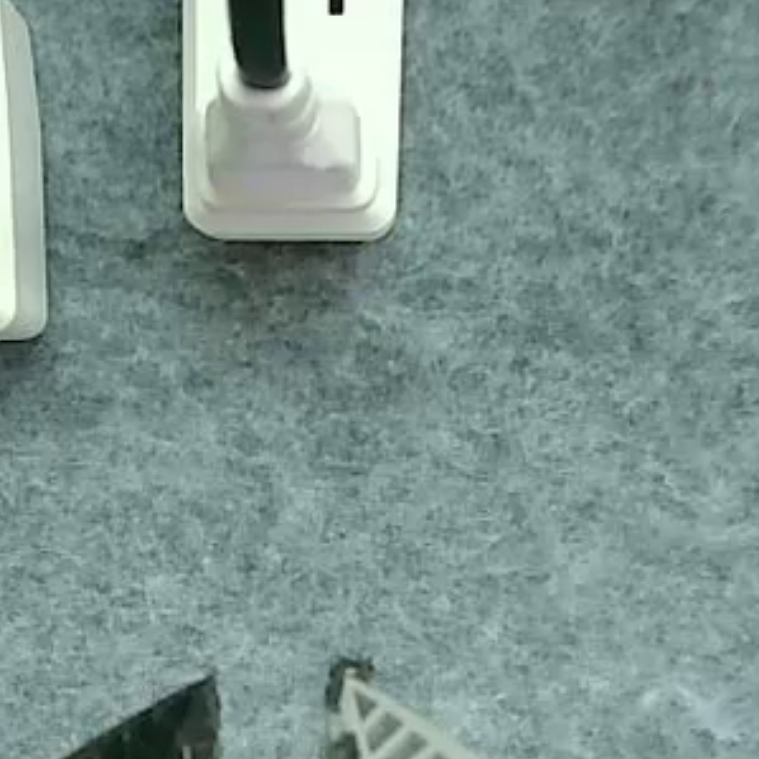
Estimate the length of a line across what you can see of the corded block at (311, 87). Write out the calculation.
Actual size: about 2.9 cm
Opposite edges: (184, 87), (402, 87)
Apparent size = 402 - 184 = 218 px
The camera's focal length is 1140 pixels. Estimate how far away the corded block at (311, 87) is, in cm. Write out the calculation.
Depth = focal length * actual size / apparent size = 1140 * 2.9 / 218 = 15.2 cm
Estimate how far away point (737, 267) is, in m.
0.168
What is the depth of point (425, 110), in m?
0.169
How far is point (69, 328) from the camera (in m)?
0.181
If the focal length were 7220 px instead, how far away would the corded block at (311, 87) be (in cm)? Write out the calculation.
Depth = focal length * actual size / apparent size = 7220 * 2.9 / 218 = 96.0 cm
